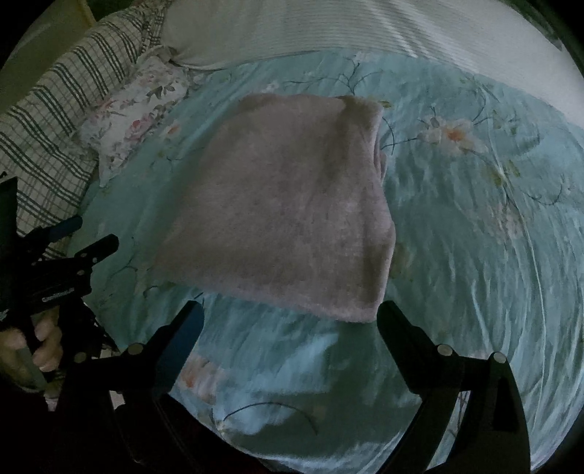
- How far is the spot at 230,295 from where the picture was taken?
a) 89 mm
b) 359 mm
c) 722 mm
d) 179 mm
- d) 179 mm
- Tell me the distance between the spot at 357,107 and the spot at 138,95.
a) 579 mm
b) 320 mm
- a) 579 mm
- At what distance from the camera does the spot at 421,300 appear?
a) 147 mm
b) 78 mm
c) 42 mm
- a) 147 mm
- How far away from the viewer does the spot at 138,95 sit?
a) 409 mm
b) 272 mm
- a) 409 mm
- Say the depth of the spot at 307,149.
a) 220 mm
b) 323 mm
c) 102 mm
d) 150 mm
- a) 220 mm
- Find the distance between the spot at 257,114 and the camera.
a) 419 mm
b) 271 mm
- b) 271 mm
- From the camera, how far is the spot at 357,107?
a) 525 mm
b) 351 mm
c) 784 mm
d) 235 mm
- d) 235 mm
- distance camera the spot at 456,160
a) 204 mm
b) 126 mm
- a) 204 mm
